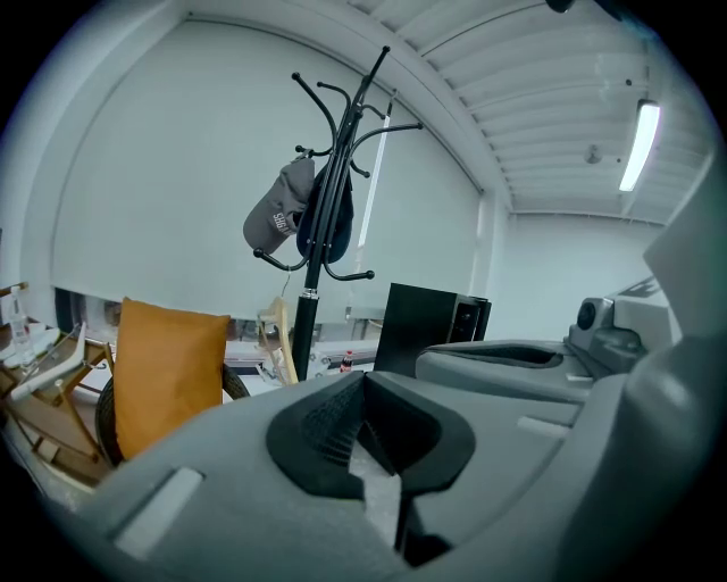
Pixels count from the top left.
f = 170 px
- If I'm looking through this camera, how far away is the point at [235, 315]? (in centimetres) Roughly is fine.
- It's 67 centimetres away.
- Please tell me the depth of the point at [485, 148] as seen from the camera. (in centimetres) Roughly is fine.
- Its depth is about 133 centimetres.
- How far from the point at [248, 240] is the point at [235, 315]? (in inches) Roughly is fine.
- It comes to 19 inches.
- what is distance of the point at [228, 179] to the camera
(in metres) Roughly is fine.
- 0.56 metres from the camera.
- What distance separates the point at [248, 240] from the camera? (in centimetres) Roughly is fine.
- The camera is 38 centimetres from the point at [248, 240].
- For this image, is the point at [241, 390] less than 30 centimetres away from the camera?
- No.
